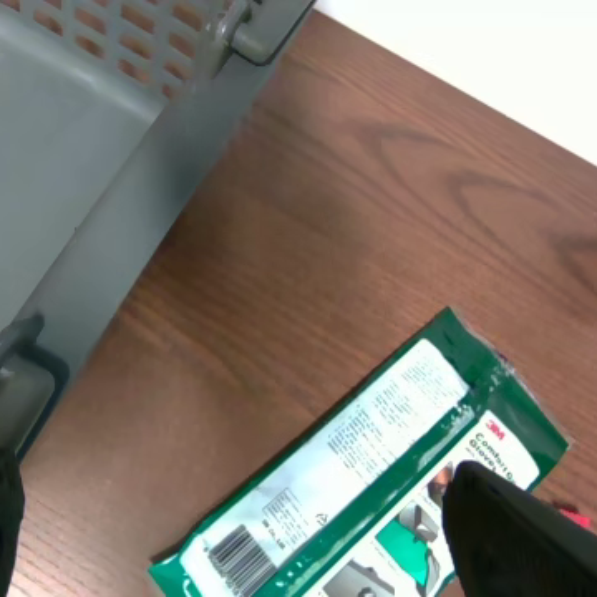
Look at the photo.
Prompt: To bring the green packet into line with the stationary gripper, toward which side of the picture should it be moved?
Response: left

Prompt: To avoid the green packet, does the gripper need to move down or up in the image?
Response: up

